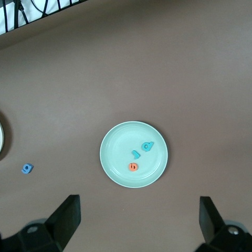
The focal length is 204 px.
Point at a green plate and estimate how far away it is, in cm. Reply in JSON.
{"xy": [117, 147], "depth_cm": 60.8}
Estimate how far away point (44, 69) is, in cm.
60.2
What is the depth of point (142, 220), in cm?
63.7
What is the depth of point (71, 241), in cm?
65.9
